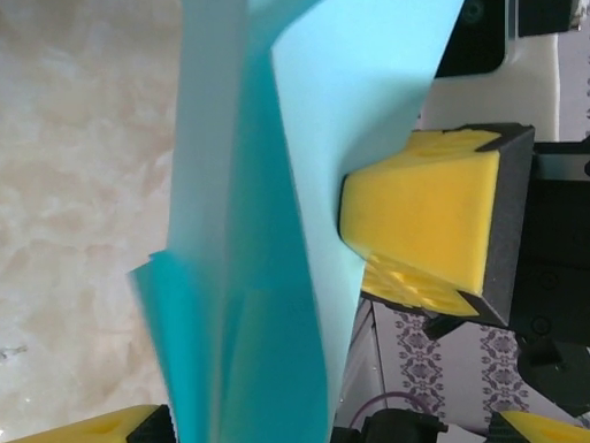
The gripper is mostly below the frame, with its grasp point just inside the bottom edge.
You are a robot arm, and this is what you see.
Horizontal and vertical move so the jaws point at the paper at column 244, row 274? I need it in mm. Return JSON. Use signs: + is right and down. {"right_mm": -17, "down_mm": -32}
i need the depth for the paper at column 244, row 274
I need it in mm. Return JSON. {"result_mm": 87}
